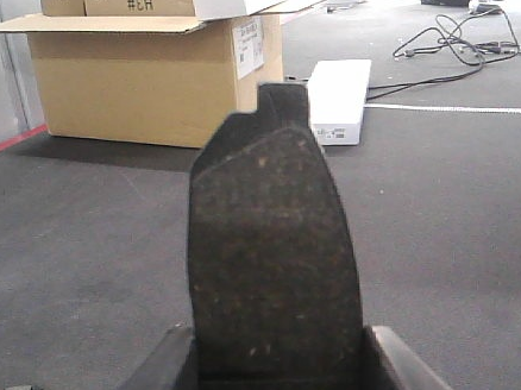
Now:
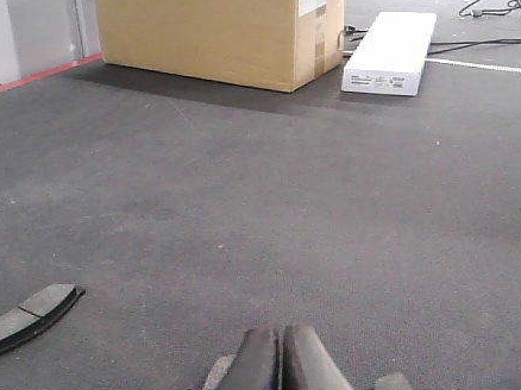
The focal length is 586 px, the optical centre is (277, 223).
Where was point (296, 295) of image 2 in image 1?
hidden
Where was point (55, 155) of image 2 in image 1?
[4, 241]
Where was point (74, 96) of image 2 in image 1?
[21, 174]
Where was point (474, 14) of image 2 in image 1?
[407, 54]
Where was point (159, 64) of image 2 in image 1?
[106, 133]
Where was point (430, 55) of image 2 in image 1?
[368, 100]
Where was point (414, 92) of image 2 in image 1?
[356, 140]
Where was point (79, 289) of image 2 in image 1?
[36, 389]
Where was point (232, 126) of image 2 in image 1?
[182, 192]
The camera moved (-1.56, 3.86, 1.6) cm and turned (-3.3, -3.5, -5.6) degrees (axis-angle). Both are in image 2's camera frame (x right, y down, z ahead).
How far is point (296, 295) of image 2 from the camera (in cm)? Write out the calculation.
Match in image 1: hidden, so can't triangulate
Estimated depth ≈ 54.4 cm
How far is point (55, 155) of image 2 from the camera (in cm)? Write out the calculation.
Match in image 1: (4, 241)
Lens distortion: small
Without the rotation = (4, 241) rotated by (3.3, 3.5, 5.6) degrees = (47, 183)
Shift in y = 183 - 155 = 28 px
Pixels from centre = 183 - 223 = -40 px
Depth = (focal length · move down - pixels from centre · move ahead) / shift = (586 · 3.86 - (-40) · 1.6) / 28 = (2261.96 - (-64)) / 28 = 2325.96 / 28 = 83.1 cm
